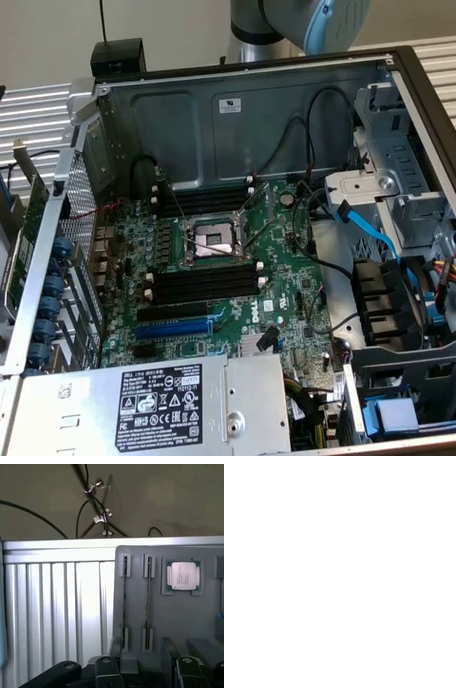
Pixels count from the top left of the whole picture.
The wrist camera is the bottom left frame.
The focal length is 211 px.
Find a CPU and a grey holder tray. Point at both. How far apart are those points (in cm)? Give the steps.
CPU: at (184, 576), depth ≈ 31.8 cm
Grey holder tray: at (178, 610), depth ≈ 32.9 cm
Gap in the image plane ≈ 5.5 cm
Depth gap = 32.9 - 31.8 = 1.1 cm
Straight-line distance = √(gap in the image plane² + depth gap²) = √(5.5² + 1.1²) = 5.6 cm
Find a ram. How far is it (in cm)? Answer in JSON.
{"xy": [148, 603], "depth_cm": 32.1}
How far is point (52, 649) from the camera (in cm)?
33.4
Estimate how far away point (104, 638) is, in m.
0.338
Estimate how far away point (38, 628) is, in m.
0.335
